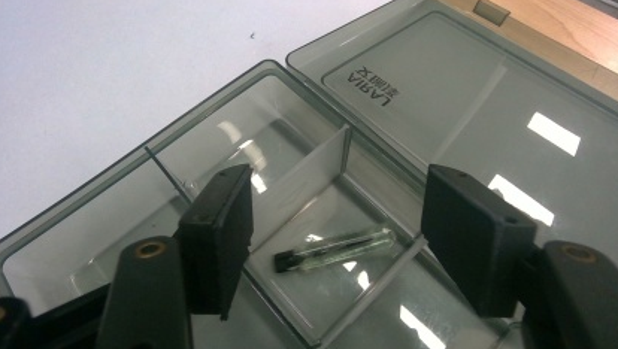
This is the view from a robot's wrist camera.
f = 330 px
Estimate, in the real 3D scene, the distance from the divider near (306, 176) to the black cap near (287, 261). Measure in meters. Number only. 0.040
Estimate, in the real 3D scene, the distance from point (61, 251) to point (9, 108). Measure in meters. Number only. 0.116
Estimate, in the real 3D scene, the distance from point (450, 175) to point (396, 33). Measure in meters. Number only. 0.143
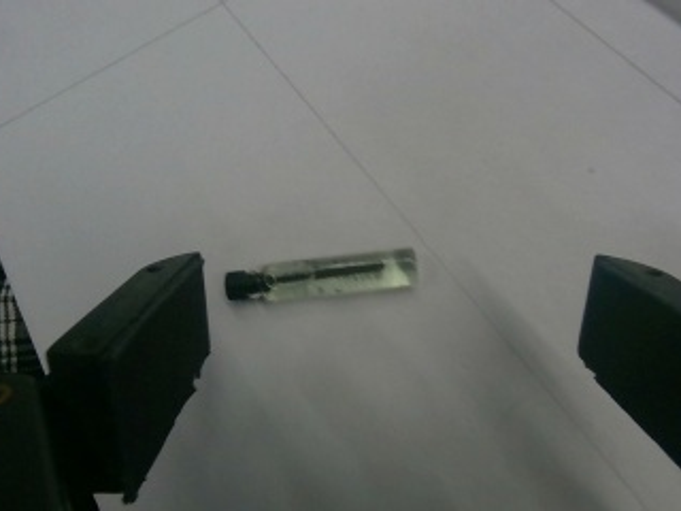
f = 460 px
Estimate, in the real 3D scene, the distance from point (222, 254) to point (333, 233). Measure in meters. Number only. 0.033
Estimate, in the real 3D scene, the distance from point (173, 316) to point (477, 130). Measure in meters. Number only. 0.108
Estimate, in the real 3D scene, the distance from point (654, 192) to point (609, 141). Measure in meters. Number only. 0.020
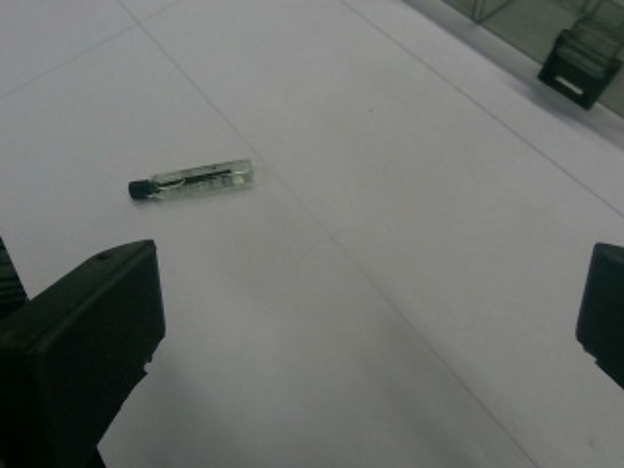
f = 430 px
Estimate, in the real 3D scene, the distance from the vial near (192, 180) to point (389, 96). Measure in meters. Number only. 0.097
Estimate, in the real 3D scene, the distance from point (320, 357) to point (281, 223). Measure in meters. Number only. 0.056
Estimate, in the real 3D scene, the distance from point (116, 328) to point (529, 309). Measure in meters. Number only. 0.135
